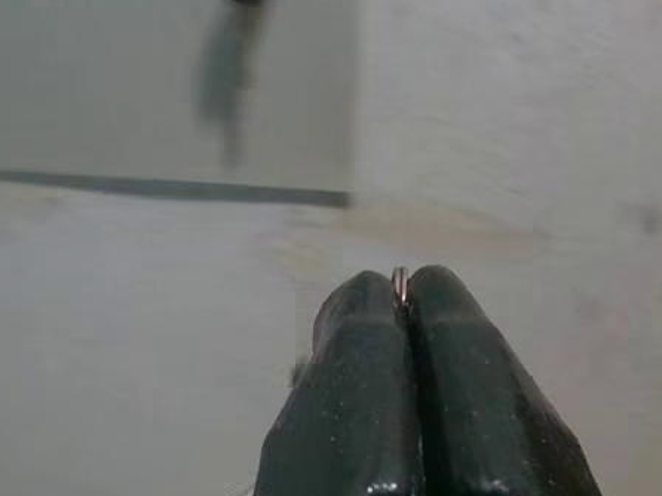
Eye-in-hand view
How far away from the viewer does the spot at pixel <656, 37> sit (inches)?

about 11.5 in

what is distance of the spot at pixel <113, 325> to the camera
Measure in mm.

about 401 mm

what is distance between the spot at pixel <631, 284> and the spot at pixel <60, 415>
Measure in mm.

about 391 mm

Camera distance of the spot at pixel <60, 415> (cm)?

about 43.4 cm

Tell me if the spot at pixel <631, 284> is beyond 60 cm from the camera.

no

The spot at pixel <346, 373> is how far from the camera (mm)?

about 66 mm

